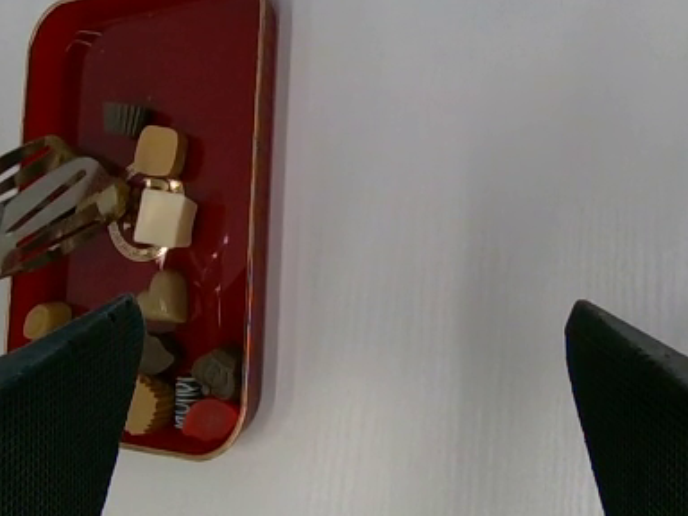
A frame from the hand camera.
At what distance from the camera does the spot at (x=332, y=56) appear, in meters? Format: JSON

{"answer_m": 0.327}

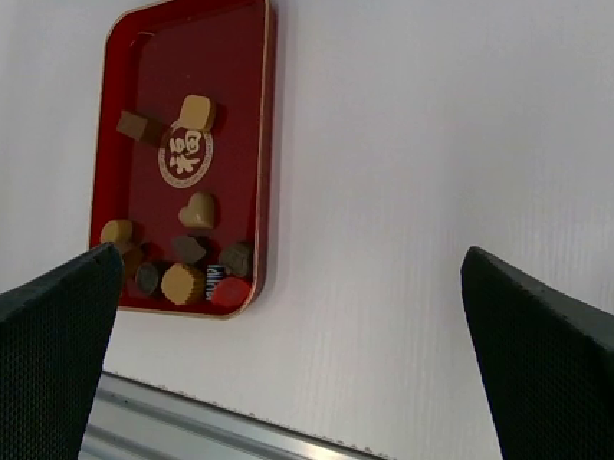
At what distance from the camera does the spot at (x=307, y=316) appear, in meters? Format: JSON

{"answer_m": 0.364}

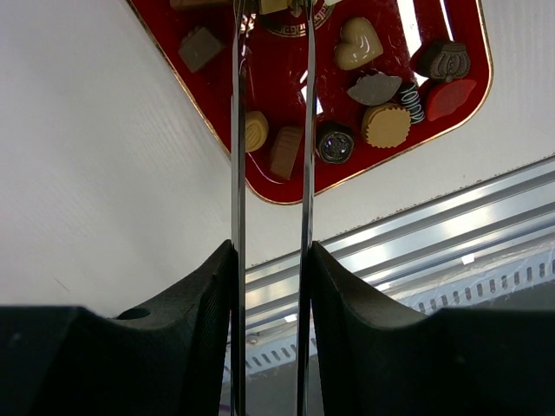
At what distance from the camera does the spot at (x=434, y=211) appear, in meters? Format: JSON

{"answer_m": 0.273}

